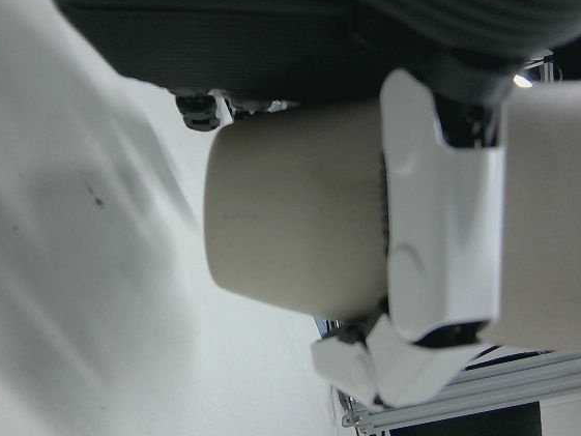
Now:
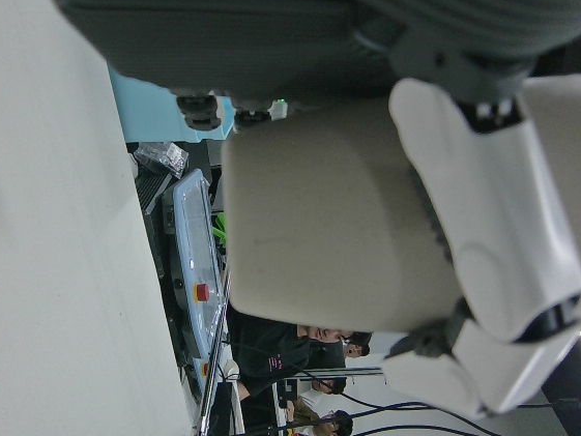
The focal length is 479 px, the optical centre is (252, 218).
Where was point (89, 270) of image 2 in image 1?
hidden
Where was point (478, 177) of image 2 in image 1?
moved
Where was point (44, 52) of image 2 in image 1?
out of view
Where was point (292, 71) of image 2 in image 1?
on the gripper
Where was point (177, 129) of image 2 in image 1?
hidden
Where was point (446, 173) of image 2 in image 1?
moved
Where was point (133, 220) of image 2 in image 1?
hidden
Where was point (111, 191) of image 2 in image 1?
hidden
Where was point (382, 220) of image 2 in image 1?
moved
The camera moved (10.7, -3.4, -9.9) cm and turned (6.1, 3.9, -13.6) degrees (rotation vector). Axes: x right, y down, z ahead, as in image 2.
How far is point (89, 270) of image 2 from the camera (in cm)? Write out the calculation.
In image 1: hidden, so can't triangulate
Estimated depth ~ 46.2 cm
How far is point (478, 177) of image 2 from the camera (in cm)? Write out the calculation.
In image 1: it moved, so can't triangulate
Estimated depth ~ 7.7 cm
